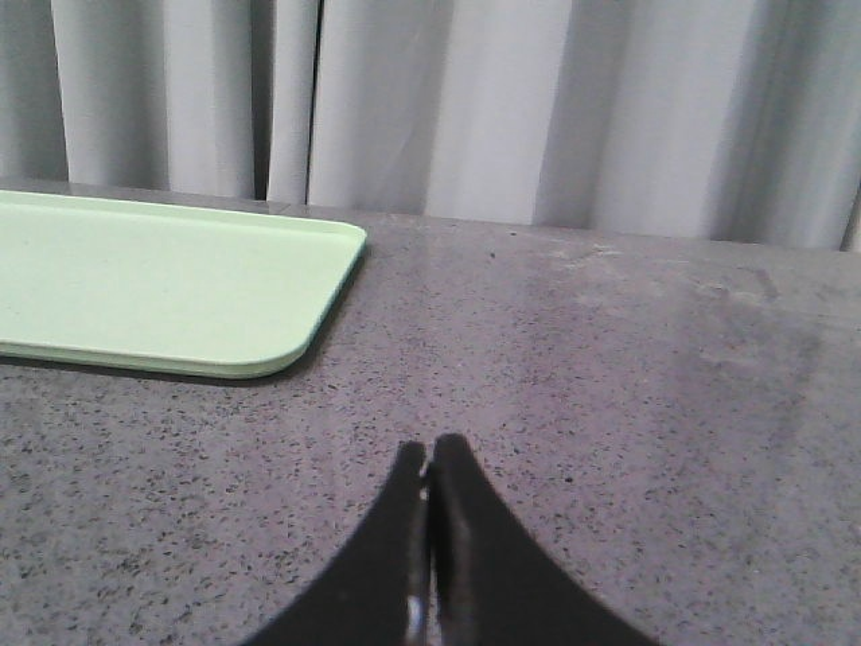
what's the forward distance to the tray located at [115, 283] from the fingertips along the approach axis
(Unit: cm) Roughly is fine. -> 31 centimetres
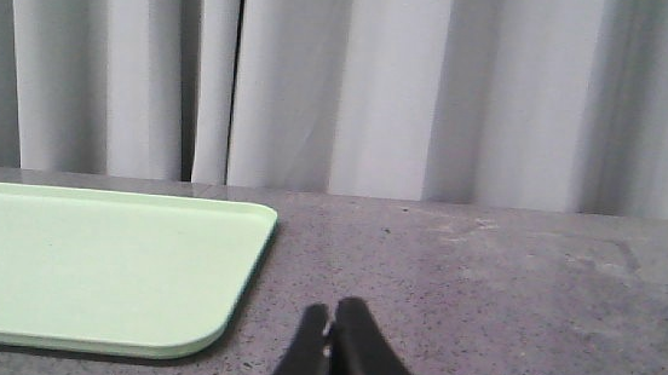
what's the forward distance to the tray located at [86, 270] from the fingertips along the approach axis
(Unit: cm) Roughly is fine. -> 29 centimetres
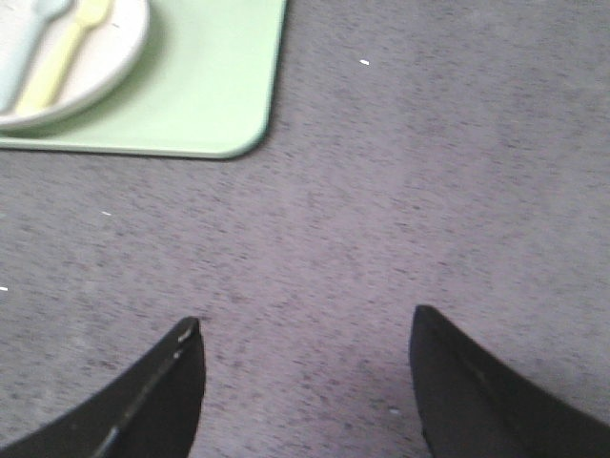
what's the forward distance to the plate located at [109, 52] from the fingertips along the approach axis
(Unit: cm) Roughly is fine. -> 34 centimetres
